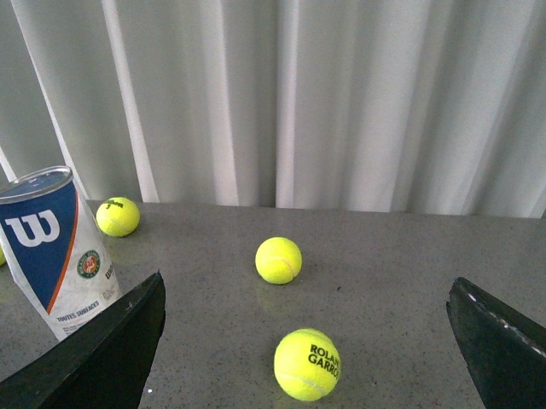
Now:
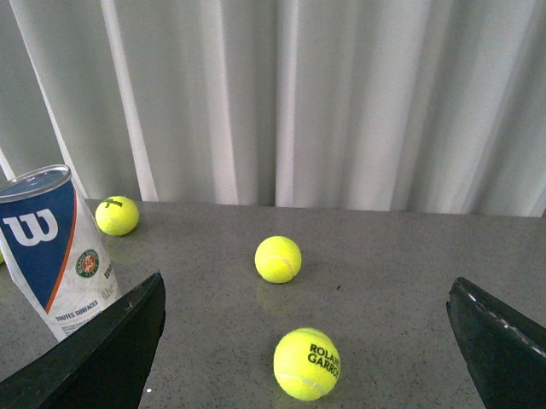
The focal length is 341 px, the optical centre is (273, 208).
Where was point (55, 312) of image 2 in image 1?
[56, 312]
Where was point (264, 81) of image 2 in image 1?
[265, 82]
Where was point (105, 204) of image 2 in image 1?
[106, 205]
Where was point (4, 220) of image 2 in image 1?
[6, 221]
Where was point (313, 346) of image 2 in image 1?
[313, 346]
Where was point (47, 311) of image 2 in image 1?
[48, 312]
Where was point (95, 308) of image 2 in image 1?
[97, 309]
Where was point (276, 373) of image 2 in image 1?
[277, 374]
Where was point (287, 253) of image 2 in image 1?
[287, 254]
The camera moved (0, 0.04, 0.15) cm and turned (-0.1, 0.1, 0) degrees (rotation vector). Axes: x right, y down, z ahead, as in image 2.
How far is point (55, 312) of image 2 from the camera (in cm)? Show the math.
Match in image 1: (56, 312)
Lens distortion: small
Without the rotation = (56, 312) rotated by (0.1, -0.1, 0) degrees = (55, 311)
Shift in y = 311 - 312 = -1 px, too small to triangulate
Estimated depth ≈ 30.7 cm
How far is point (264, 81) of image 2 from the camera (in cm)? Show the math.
Match in image 1: (265, 82)
Lens distortion: small
Without the rotation = (265, 82) rotated by (0.1, -0.1, 0) degrees = (264, 81)
Shift in x = 264 - 264 = 0 px, too small to triangulate
Estimated depth ≈ 60.1 cm
